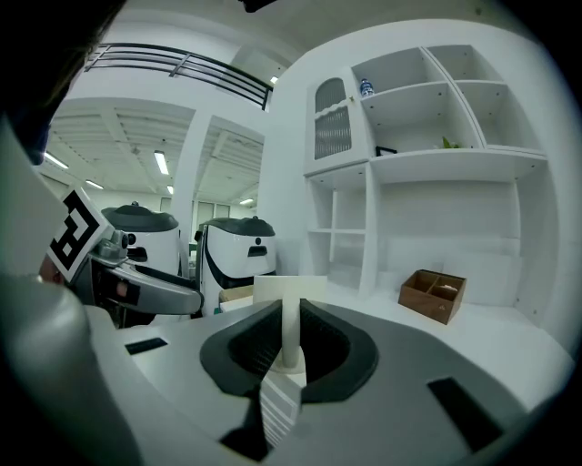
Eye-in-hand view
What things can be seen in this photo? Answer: The photo shows white shelves, a brown divided box, a white counter, black-and-white machines, a dark railing, ceiling lights and part of a gripper.
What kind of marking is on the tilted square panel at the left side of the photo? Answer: black and white blocky marker pattern
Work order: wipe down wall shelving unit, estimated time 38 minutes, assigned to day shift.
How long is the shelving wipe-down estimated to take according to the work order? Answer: The work order estimates 38 minutes.
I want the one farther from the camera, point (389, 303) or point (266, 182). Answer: Point (266, 182), by depth.
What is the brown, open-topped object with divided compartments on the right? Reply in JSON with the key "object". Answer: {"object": "box"}
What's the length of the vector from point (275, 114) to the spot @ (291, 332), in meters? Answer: Approximately 2.24 metres.
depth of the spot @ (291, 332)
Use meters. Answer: It's 0.10 metres away.
